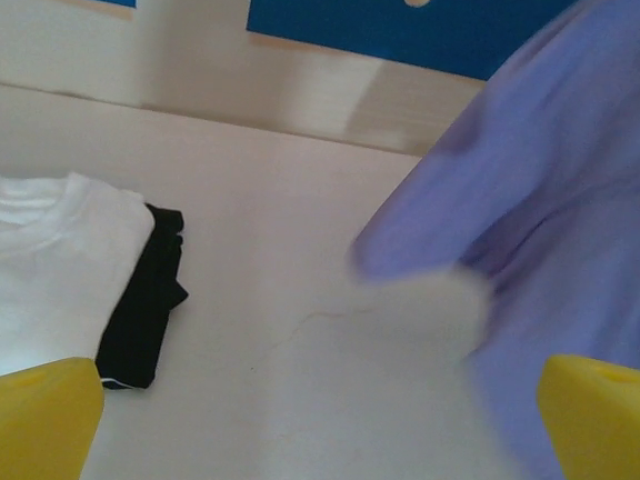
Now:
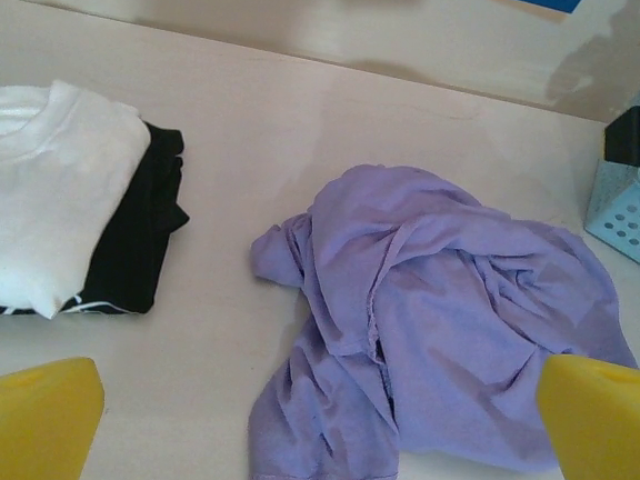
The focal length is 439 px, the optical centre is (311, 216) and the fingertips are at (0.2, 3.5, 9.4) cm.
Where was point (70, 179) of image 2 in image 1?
[83, 265]
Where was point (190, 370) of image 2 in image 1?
[188, 442]
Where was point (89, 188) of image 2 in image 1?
[99, 273]
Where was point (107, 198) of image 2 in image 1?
[115, 282]
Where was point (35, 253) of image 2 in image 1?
[51, 337]
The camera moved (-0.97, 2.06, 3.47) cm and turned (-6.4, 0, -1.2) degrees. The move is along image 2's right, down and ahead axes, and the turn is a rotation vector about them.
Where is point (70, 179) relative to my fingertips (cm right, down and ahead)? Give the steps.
In image 1: (83, 265)
Lens distortion: small
Corrected for the turn = (83, 265) rotated by (6.4, 0, 1.2) degrees = (84, 211)
Parallax in y = 211 - 179 = 32 px
Pixels from centre = 211 - 216 = -5 px
Depth = (focal length · move down - pixels from centre · move ahead) / parallax = (439 · 2.06 - (-5) · 3.47) / 32 = (904.34 - (-17.35)) / 32 = 921.69 / 32 = 28.8 cm
Right of the camera ≈ -16.0 cm
Down from the camera ≈ -2.4 cm
Offset = (right, down, depth) - fingertips = (-16.0, -2.4, 28.8) - (0.2, 3.5, 9.4) = (-16.2, -5.9, 19.4) cm
Between the fingers? no
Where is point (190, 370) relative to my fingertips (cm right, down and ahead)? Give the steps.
In image 1: (188, 442)
Lens distortion: small, but the point shifts too little to triangulate reliably
Estimated depth ≈ 28.9 cm
Right of the camera ≈ -8.0 cm
Down from the camera ≈ 10.3 cm
Offset = (right, down, depth) - fingertips = (-8.0, 10.3, 28.9) - (0.2, 3.5, 9.4) = (-8.2, 6.8, 19.5) cm
Between the fingers? no
